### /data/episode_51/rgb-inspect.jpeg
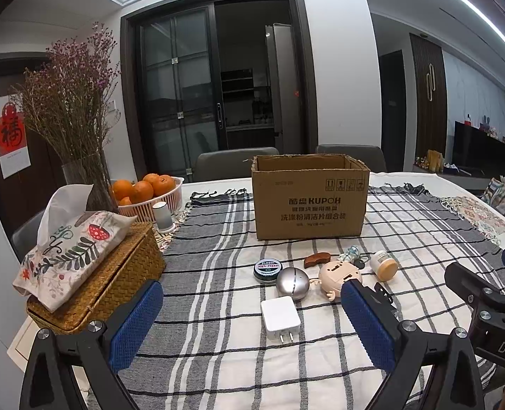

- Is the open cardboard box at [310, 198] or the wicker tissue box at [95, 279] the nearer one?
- The wicker tissue box.
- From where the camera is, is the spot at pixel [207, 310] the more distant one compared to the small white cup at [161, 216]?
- No.
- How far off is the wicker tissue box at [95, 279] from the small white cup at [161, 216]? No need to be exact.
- 0.29m.
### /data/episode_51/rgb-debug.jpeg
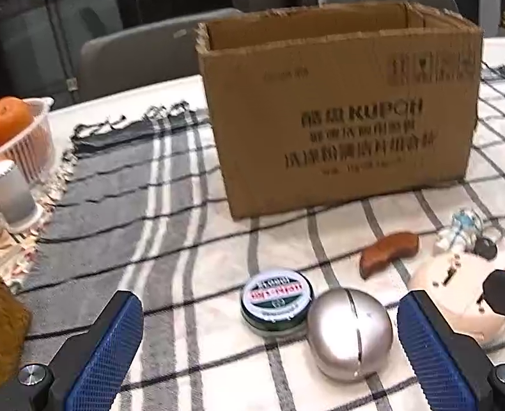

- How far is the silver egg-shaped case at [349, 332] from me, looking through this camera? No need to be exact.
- 0.21m.
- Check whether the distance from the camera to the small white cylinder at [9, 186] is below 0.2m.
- No.
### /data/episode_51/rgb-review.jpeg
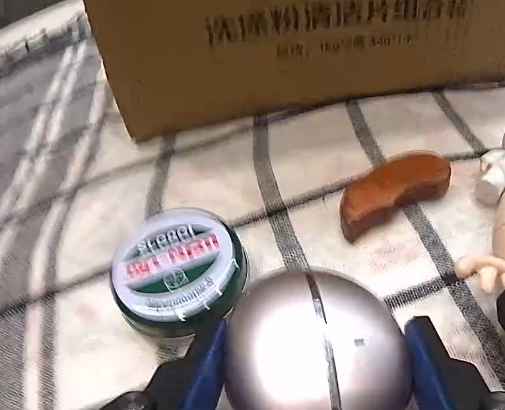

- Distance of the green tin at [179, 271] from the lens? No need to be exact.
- 0.13m.
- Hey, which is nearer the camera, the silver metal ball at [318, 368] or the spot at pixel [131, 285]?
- The silver metal ball at [318, 368].
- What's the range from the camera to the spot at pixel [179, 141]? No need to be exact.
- 0.21m.
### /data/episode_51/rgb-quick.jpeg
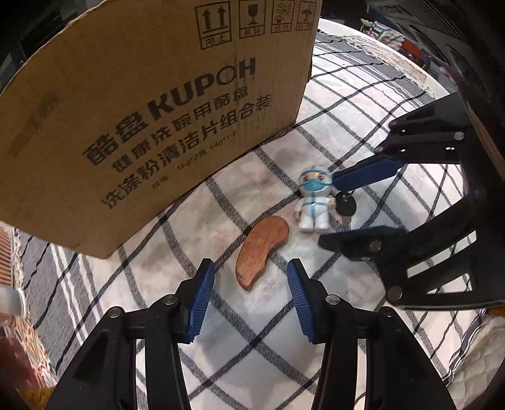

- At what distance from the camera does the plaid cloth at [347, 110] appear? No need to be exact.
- 0.19m.
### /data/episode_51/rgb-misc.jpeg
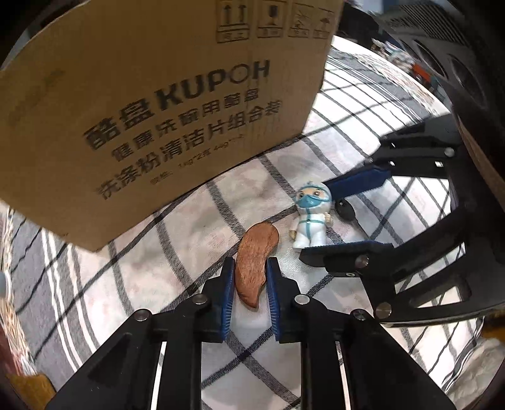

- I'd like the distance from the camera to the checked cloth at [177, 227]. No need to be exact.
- 0.14m.
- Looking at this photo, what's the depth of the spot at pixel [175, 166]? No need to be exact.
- 0.12m.
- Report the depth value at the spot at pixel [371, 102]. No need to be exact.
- 0.23m.
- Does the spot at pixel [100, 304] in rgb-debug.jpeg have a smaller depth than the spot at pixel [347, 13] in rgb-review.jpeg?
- No.
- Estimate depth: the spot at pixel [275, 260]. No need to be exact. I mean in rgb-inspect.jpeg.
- 0.36m.
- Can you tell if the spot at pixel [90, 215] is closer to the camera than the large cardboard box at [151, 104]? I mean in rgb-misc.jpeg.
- No.
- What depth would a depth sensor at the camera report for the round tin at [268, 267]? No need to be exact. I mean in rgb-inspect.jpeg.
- 0.35m.
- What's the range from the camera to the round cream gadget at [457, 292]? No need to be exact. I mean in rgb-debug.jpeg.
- 0.21m.
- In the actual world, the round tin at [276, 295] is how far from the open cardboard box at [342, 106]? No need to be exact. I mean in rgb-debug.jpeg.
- 0.15m.
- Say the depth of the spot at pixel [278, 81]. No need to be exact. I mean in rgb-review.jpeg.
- 0.20m.
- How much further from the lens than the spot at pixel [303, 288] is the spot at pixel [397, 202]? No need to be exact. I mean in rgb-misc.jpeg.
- 0.03m.
